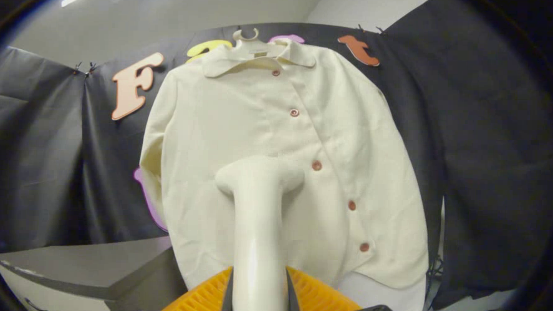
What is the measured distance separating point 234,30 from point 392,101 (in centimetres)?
85.7

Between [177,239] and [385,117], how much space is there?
424 mm

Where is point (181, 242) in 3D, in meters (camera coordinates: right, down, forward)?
(-0.127, 0.129, 0.228)

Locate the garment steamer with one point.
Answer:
[258, 250]

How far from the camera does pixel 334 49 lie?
892 millimetres

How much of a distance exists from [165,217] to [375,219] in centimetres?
31.4

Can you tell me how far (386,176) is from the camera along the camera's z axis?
11.97 inches

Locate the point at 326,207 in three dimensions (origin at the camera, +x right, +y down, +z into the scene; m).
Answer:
(0.071, 0.081, 0.266)

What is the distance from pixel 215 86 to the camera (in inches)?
12.53

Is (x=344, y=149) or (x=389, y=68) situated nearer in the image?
(x=344, y=149)

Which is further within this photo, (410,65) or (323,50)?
(410,65)

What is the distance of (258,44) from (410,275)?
59.3cm

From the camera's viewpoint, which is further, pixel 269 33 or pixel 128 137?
pixel 269 33

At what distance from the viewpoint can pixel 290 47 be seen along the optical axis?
0.367 metres

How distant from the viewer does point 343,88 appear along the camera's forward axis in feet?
1.190

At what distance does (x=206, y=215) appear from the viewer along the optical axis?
242mm

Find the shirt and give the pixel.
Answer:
(289,156)

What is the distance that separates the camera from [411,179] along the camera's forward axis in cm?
30.2

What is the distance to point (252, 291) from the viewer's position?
89mm
